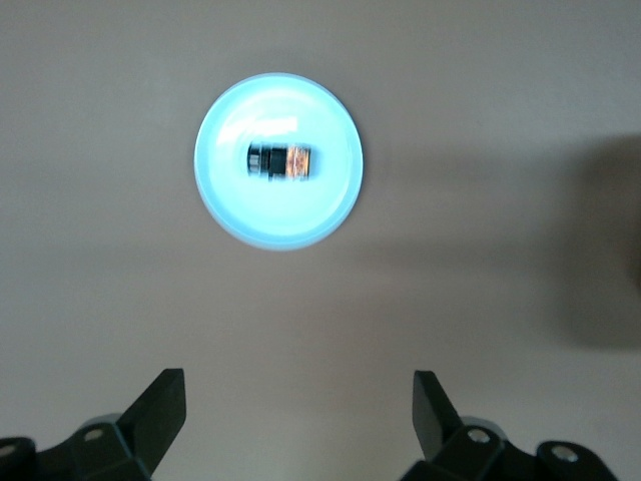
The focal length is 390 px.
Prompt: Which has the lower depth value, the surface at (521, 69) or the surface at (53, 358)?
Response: the surface at (521, 69)

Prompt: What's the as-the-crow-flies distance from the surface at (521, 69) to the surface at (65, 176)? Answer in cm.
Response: 52.5 cm

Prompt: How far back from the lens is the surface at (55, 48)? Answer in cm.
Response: 42.1 cm

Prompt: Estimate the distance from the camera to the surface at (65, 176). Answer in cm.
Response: 45.6 cm

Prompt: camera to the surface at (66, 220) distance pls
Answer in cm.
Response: 46.9 cm

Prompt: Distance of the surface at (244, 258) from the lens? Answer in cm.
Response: 47.0 cm

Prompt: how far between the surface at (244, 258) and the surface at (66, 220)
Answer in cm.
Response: 22.3 cm

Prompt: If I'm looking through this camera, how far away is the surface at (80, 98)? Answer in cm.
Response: 43.2 cm

